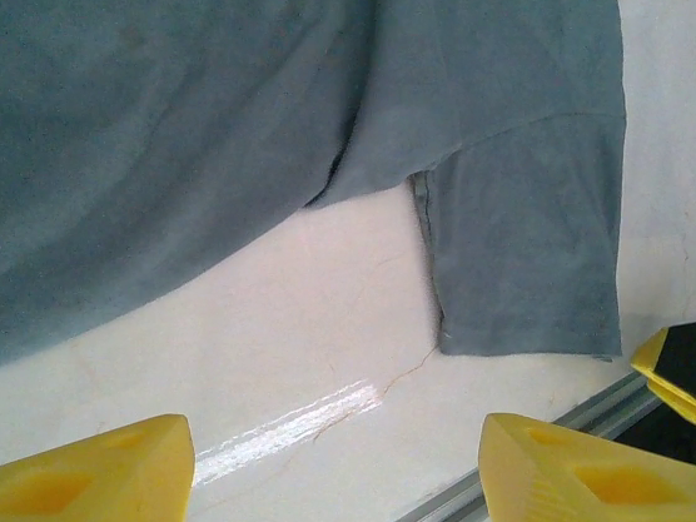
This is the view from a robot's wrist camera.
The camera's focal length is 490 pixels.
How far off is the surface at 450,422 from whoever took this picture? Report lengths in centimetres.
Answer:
30.7 cm
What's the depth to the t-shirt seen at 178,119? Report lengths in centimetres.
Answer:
22.3 cm
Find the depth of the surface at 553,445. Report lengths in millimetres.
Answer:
78 mm
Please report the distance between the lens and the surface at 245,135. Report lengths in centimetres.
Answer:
24.0 cm
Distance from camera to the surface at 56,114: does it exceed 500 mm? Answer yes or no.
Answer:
no
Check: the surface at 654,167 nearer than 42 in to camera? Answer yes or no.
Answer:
yes
